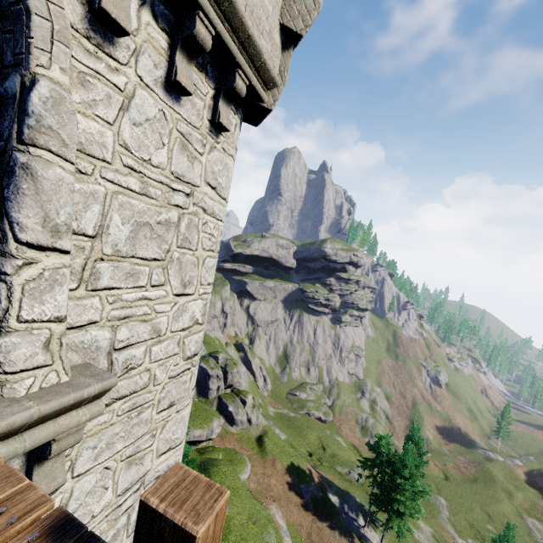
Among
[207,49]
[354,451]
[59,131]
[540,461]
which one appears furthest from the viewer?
[540,461]

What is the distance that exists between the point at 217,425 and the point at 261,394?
118ft

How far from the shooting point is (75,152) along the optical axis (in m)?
2.56

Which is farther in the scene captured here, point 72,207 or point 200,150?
point 200,150

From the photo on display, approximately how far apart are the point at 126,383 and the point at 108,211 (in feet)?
7.98

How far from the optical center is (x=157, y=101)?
3.44m

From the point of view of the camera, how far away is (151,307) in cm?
404

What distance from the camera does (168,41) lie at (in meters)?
3.42

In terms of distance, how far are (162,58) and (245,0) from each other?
5.37 ft

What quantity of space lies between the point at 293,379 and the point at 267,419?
1958cm

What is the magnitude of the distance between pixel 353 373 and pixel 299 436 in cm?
3101

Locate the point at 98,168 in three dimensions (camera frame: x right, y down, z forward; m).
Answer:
(-1.87, -1.12, 2.94)

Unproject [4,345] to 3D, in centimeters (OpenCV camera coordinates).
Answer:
(-232, 65, 236)

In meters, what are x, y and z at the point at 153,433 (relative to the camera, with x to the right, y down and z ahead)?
(-2.02, 2.77, 4.66)

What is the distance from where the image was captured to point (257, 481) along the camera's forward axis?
33.3m

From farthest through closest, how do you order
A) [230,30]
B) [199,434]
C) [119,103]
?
[199,434], [230,30], [119,103]

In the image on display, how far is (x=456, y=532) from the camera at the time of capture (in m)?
43.9

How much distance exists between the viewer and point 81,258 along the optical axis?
296 cm

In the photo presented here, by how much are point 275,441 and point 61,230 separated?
44.1 m

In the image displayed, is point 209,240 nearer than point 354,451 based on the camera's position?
Yes

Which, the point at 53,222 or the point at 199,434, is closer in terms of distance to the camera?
the point at 53,222

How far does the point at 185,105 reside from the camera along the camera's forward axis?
12.7 feet

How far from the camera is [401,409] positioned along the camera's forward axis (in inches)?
2963
